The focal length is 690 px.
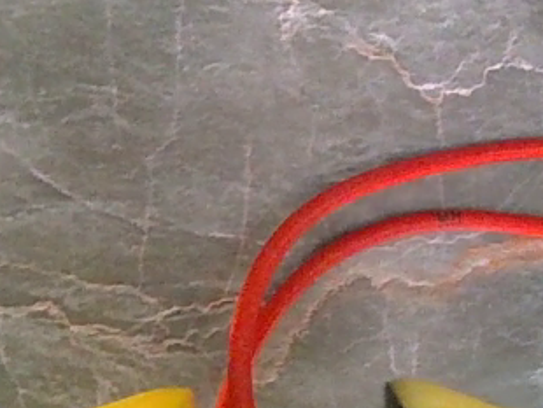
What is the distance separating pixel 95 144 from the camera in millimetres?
98

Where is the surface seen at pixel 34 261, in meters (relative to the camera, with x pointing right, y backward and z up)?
(-0.034, -0.100, -0.008)

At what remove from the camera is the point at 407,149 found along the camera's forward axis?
11.0 cm

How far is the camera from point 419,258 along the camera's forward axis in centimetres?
11.4

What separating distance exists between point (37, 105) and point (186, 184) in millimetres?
24

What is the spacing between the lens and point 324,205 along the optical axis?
0.350 feet

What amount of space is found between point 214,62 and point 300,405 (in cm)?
5.7

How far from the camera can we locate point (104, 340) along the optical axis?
105 millimetres

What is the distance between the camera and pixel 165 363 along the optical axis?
0.108 m

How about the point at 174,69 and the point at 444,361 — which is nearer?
the point at 174,69

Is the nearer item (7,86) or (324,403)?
(7,86)

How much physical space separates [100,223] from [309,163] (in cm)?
3.2

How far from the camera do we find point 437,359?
11.9 centimetres

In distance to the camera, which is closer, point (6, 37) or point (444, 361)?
point (6, 37)

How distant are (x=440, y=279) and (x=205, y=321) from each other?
4.0 cm

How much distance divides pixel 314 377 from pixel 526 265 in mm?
41

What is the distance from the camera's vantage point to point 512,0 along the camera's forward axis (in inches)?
4.28

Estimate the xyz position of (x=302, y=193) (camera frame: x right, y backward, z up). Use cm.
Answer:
(0.5, -10.7, 0.2)

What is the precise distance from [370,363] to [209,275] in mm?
32

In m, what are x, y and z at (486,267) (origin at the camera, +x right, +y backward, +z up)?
(0.036, -0.117, -0.011)

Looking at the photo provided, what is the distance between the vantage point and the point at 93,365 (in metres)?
0.105
